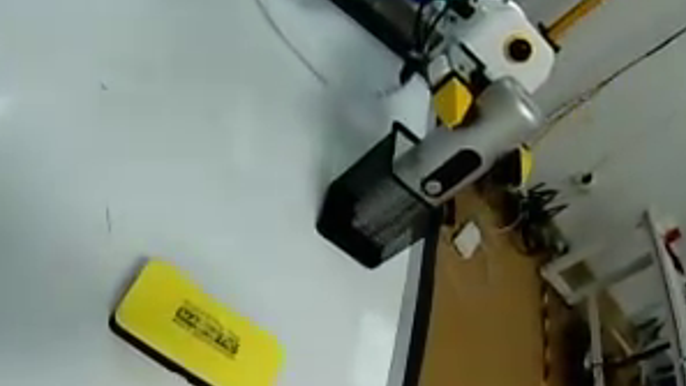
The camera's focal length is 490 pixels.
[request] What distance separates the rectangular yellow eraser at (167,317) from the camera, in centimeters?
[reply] Around 28 cm
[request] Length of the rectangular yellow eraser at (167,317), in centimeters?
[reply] Around 11 cm
